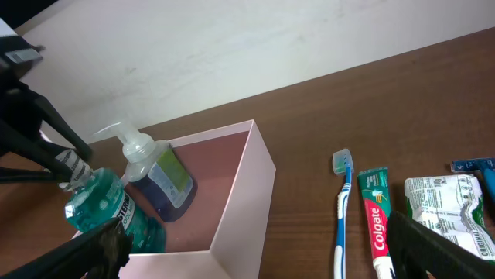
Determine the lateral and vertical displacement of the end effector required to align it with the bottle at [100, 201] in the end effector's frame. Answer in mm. left by 156, down by 101
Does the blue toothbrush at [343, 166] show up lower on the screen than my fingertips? no
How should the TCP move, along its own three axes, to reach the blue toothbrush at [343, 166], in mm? right by 122, down by 92, forward by 204
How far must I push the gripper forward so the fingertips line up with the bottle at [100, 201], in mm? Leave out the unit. 142
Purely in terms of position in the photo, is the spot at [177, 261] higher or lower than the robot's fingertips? lower
